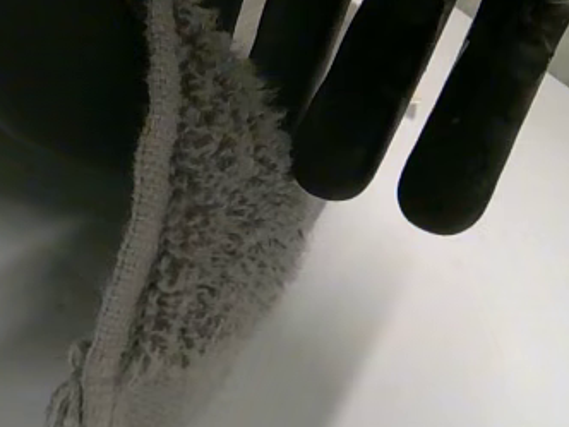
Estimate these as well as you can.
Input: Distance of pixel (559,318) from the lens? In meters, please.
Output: Approx. 0.287 m
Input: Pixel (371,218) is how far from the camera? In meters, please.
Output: Approx. 0.265 m
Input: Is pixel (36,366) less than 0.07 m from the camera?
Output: No
